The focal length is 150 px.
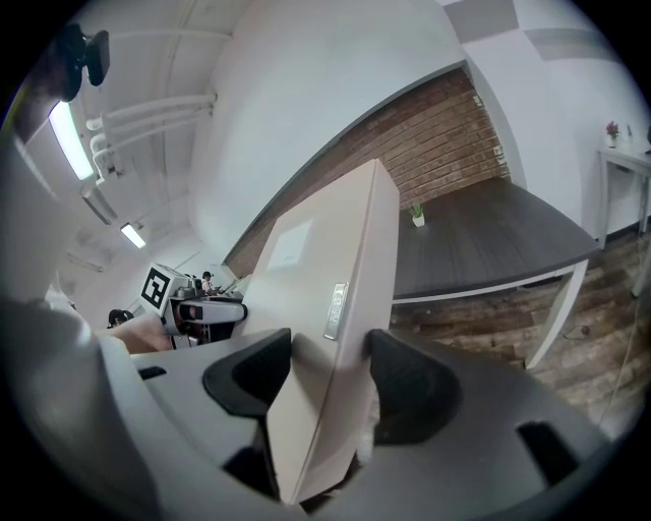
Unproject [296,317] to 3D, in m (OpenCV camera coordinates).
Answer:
(-0.025, 0.047, 0.109)

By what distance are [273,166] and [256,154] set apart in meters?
0.235

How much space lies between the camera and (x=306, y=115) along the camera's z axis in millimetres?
819

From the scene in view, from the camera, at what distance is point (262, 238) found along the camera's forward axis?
7.198ft

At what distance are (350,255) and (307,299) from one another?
4.5 cm

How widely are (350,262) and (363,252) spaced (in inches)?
0.43

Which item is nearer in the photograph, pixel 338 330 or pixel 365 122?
pixel 338 330

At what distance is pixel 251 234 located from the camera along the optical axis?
90.56 inches

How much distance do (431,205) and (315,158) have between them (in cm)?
86.8

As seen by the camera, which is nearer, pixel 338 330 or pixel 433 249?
pixel 338 330

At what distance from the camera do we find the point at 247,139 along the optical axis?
1139 mm

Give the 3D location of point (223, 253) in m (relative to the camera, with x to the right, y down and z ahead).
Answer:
(-2.537, -0.044, 3.218)

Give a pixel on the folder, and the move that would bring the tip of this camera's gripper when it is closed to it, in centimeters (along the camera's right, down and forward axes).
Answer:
(326,306), offset (0.4, -1.9, -0.8)

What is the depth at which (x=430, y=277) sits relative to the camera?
0.409 meters

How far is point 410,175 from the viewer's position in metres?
0.879

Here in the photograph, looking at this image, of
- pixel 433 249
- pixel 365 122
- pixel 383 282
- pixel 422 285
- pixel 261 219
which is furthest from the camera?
pixel 261 219

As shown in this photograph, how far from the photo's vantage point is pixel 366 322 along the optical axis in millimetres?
93

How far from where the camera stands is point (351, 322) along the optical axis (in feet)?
0.282
